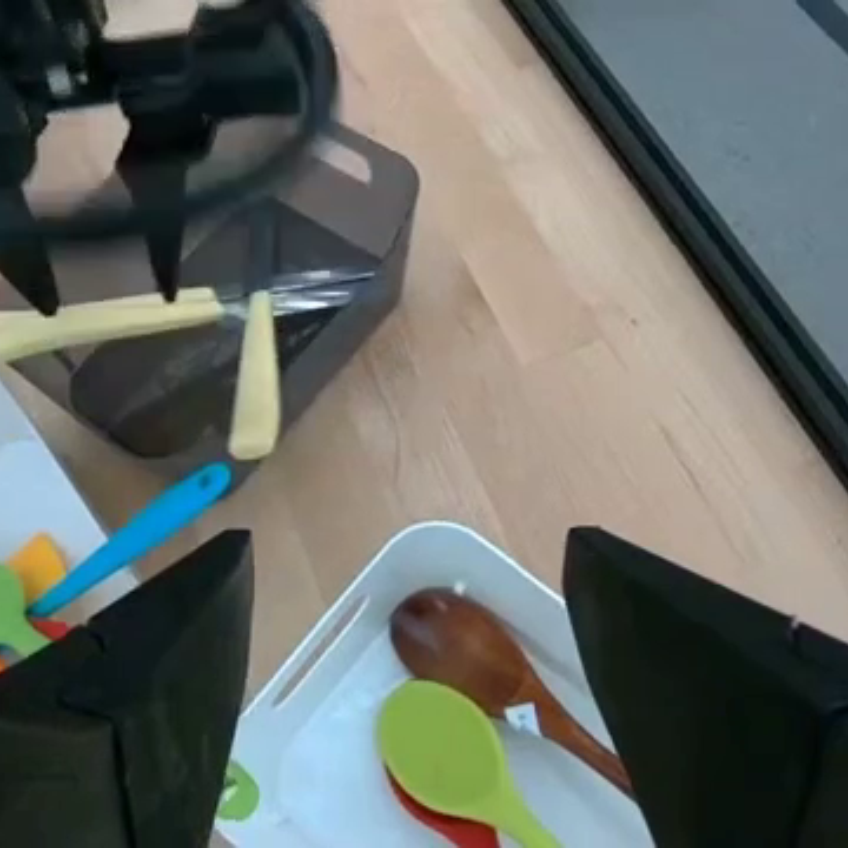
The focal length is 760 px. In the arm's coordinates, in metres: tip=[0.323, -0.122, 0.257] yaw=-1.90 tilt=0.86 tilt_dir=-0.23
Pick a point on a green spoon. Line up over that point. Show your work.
Green spoon: pixel (448, 752)
Where the gripper would land: (427, 741)
Error right in the picture ≈ 0.008 m
Error up in the picture ≈ -0.005 m
Picture right, in the arm's axes = (cos(yaw), sin(yaw)) = (cos(-1.90), sin(-1.90)) = (-0.323, -0.946)
Picture up, in the arm's axes = (-sin(yaw), cos(yaw)) = (0.946, -0.323)
Move = error right × picture right + error up × picture up = 0.008 × (-0.323, -0.946) + (-0.005) × (0.946, -0.323) = (-0.007, -0.006) m
Goal = tip + move = (0.323, -0.122) + (-0.007, -0.006) = (0.316, -0.128) m
Length of the move = √((-0.007)² + (-0.006)²) = 0.009 m
Lined up already (within 0.02 m)? 0.009 < 0.02, so yes
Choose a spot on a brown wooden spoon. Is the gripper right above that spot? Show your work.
Brown wooden spoon: pixel (484, 660)
Where the gripper would land: (427, 741)
Error right in the picture ≈ 0.025 m
Error up in the picture ≈ 0.032 m
Picture right, in the arm's axes = (cos(yaw), sin(yaw)) = (cos(-1.90), sin(-1.90)) = (-0.323, -0.946)
Picture up, in the arm's axes = (-sin(yaw), cos(yaw)) = (0.946, -0.323)
Move = error right × picture right + error up × picture up = 0.025 × (-0.323, -0.946) + 0.032 × (0.946, -0.323) = (0.022, -0.034) m
Goal = tip + move = (0.323, -0.122) + (0.022, -0.034) = (0.345, -0.156) m
Length of the move = √(0.022² + (-0.034)²) = 0.040 m
Lined up (within 0.02 m)? 0.040 ≥ 0.02, so no
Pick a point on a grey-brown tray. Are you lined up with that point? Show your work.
Grey-brown tray: pixel (366, 191)
Where the gripper would land: (427, 741)
Error right in the picture ≈ -0.017 m
Error up in the picture ≈ 0.269 m
Picture right, in the arm's axes = (cos(yaw), sin(yaw)) = (cos(-1.90), sin(-1.90)) = (-0.323, -0.946)
Picture up, in the arm's axes = (-sin(yaw), cos(yaw)) = (0.946, -0.323)
Move = error right × picture right + error up × picture up = -0.017 × (-0.323, -0.946) + 0.269 × (0.946, -0.323) = (0.260, -0.071) m
Goal = tip + move = (0.323, -0.122) + (0.260, -0.071) = (0.583, -0.193) m
Length of the move = √(0.260² + (-0.071)²) = 0.270 m
Lined up (within 0.02 m)? 0.270 ≥ 0.02, so no
